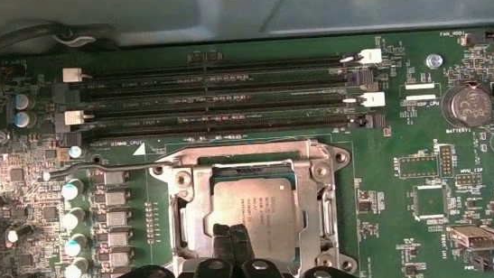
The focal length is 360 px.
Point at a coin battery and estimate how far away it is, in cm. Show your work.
Location: (469, 104)
Edges: (470, 87), (470, 126)
Span in pixels = 126 − 87 = 39 px
True span ≈ 2.0 cm
Distance from the camera = focal length × true span / span in pixels = 360 × 2.0 / 39 = 18.5 cm
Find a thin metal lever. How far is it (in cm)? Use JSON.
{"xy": [100, 168], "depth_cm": 18.3}
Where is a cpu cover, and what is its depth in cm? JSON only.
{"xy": [316, 195], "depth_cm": 17.7}
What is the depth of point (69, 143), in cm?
17.1
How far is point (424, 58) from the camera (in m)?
0.185
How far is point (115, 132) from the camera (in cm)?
18.5
